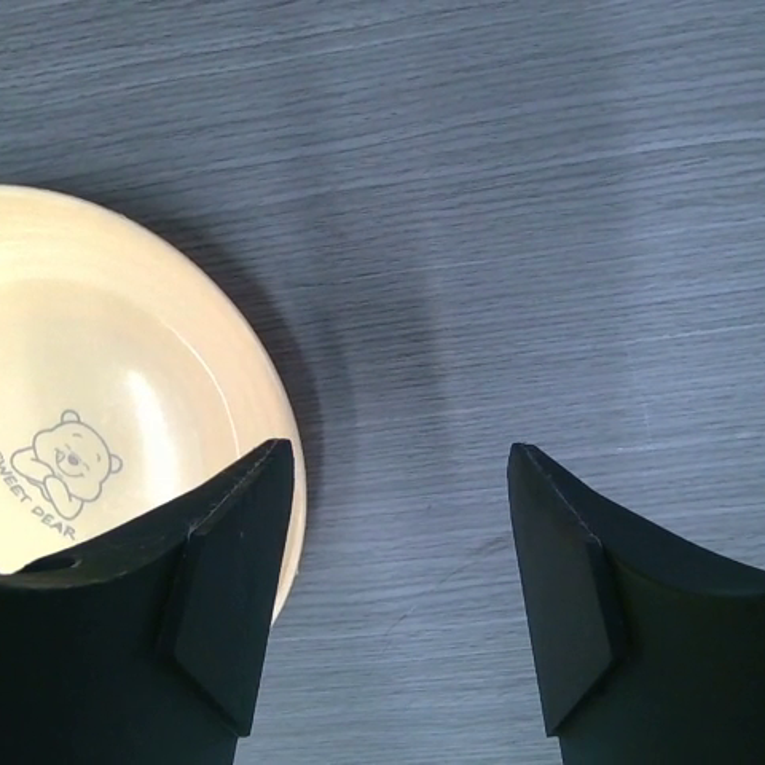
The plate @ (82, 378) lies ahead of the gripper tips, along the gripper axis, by 6 cm.
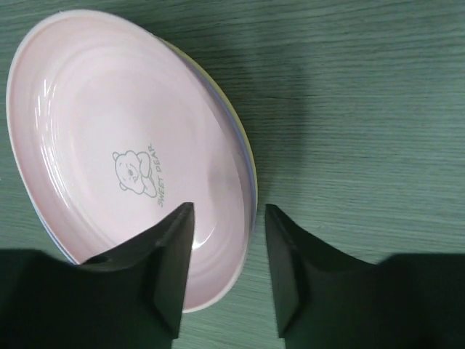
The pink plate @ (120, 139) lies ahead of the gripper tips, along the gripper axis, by 7 cm.
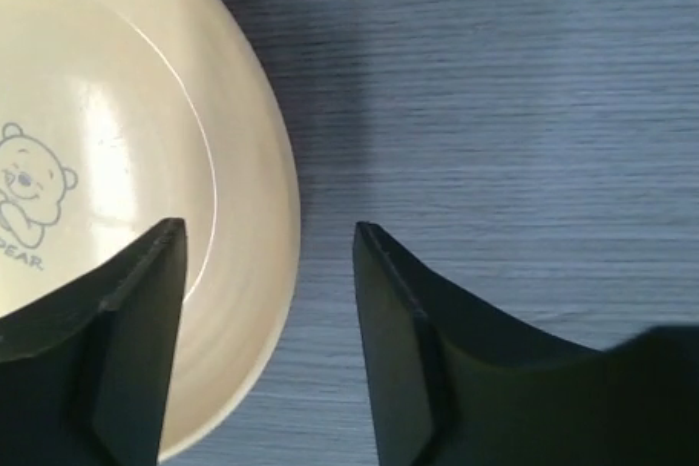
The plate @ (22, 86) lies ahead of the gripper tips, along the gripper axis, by 5 cm.
